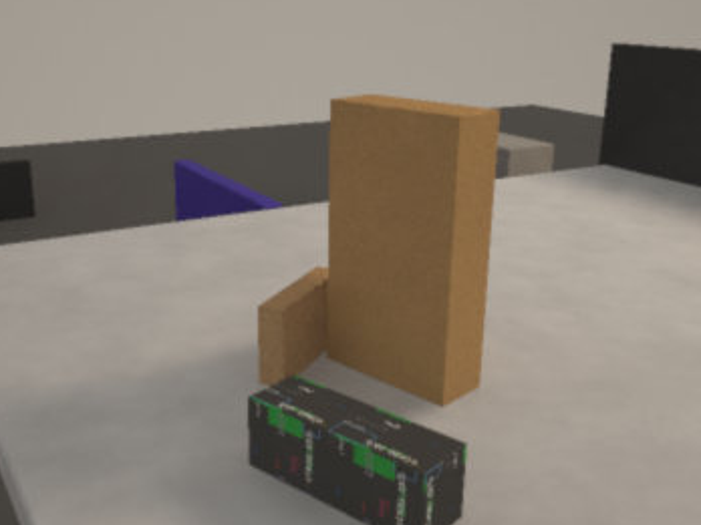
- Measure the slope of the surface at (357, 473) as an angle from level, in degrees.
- 90 deg
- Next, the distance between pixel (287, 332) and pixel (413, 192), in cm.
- 13 centimeters
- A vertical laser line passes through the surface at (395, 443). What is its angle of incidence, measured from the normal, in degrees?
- 0 deg
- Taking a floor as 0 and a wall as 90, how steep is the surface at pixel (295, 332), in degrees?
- 90 deg
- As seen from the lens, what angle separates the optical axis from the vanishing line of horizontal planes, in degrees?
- 18 deg
